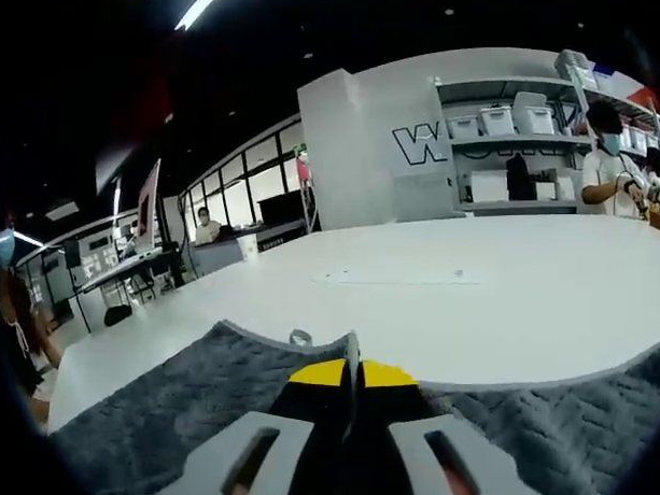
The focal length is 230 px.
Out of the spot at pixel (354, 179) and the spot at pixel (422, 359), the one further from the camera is the spot at pixel (354, 179).
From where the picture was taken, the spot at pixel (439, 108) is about 4.8 ft away.
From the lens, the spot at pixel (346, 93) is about 7.3 ft away.
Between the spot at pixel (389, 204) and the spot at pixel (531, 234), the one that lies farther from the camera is the spot at pixel (389, 204).
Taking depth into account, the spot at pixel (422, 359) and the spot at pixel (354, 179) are 8.2 ft apart.
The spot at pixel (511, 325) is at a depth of 0.5 ft.
